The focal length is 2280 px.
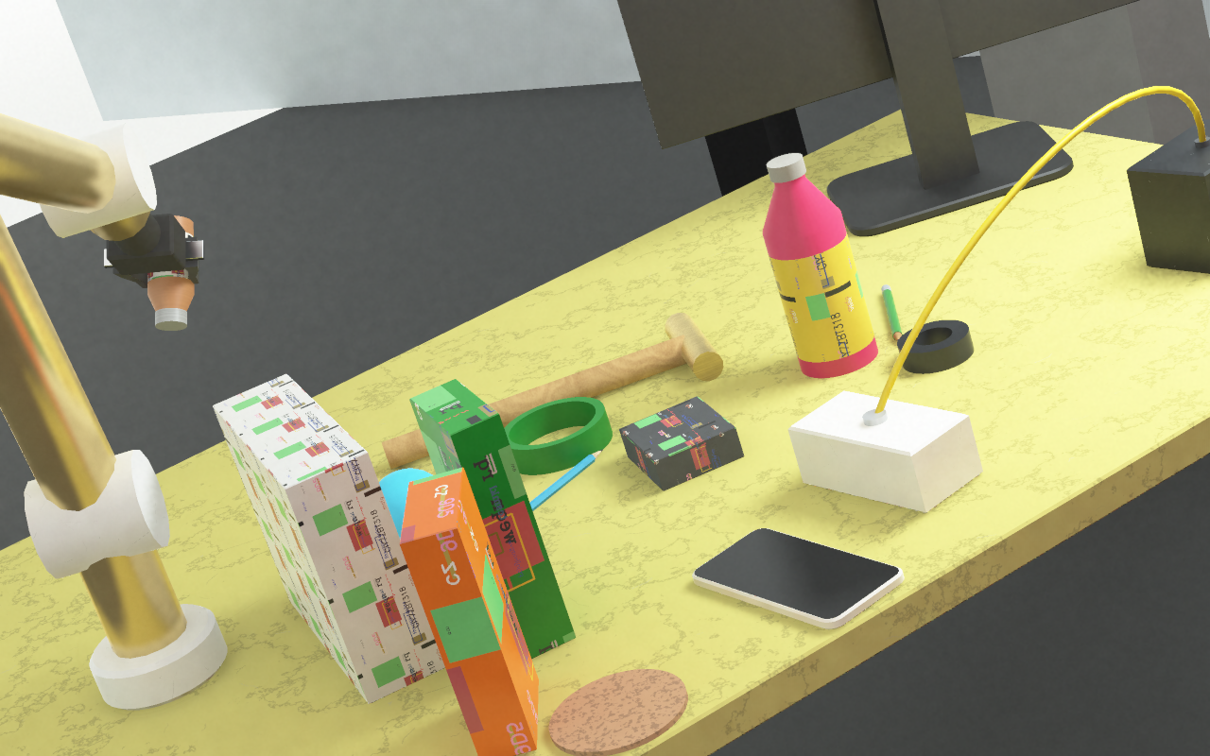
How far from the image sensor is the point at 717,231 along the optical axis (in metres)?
2.279

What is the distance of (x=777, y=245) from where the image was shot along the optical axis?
6.035 feet

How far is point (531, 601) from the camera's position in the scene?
62.18 inches

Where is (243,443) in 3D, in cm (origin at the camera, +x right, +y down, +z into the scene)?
(-26.1, 4.7, 164.2)

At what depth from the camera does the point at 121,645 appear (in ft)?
5.567

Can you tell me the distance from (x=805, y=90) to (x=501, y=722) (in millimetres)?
891

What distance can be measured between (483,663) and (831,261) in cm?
54.1

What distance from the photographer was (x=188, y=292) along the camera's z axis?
7.053 ft

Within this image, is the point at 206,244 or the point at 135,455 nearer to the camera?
the point at 135,455

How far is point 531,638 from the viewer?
5.206 ft

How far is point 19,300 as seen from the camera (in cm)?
156.8

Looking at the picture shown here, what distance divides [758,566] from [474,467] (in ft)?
0.718

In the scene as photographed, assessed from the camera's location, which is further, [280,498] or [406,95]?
[406,95]

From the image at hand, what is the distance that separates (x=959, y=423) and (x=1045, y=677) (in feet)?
3.585

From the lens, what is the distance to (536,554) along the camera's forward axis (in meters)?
1.571

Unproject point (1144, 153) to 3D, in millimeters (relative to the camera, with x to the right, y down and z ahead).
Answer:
(505, -210, 2130)
